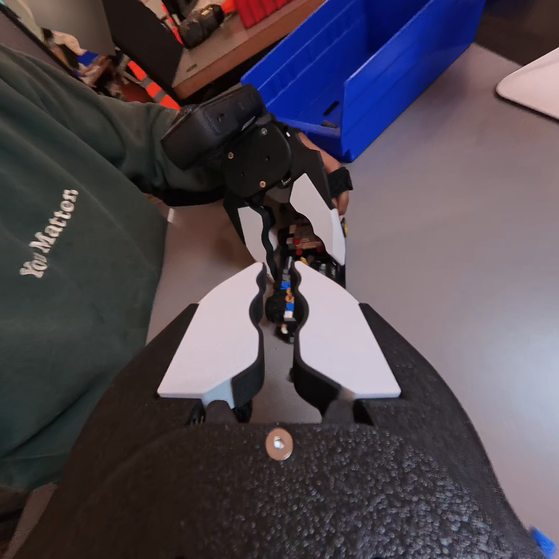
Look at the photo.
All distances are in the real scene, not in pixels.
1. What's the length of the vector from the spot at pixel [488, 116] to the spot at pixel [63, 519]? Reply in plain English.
About 43.7 centimetres apart.
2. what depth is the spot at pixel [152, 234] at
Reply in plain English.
About 39.3 centimetres from the camera.
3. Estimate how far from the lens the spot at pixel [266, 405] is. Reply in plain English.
21.8 centimetres.
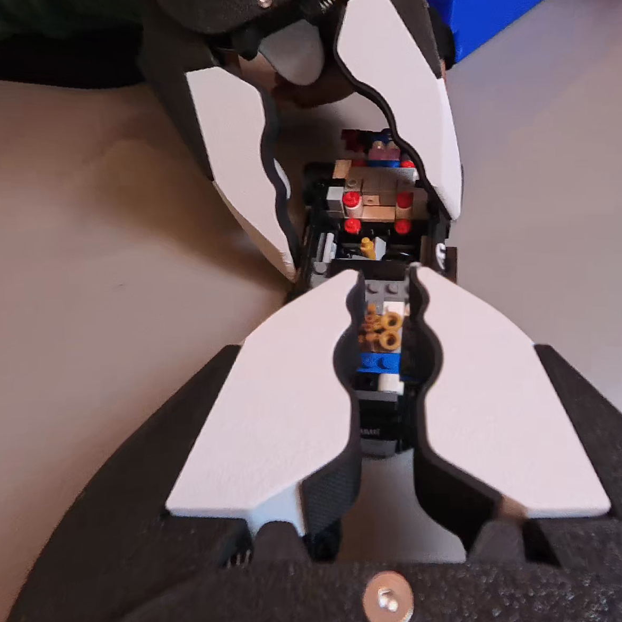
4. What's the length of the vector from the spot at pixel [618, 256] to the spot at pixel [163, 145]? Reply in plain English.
About 26.6 centimetres apart.
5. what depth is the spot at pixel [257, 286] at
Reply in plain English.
About 21.8 centimetres from the camera.
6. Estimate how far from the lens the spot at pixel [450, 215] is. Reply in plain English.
17.6 centimetres.
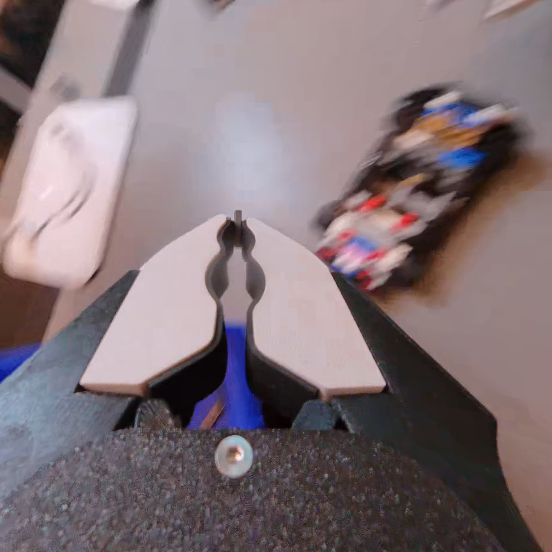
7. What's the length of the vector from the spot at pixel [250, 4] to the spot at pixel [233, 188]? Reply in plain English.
About 20.3 centimetres apart.
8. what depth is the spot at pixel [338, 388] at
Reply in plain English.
About 6.8 centimetres from the camera.
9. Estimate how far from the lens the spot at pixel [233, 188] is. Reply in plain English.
28.1 centimetres.
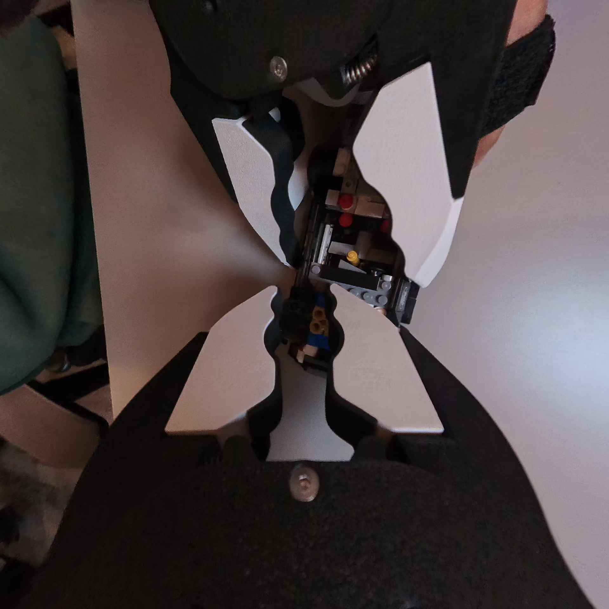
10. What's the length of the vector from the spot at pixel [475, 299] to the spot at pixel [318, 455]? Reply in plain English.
About 14.7 centimetres apart.
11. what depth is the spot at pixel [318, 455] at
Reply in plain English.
About 18.4 centimetres from the camera.
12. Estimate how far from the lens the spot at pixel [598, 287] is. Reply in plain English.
13.0 centimetres.
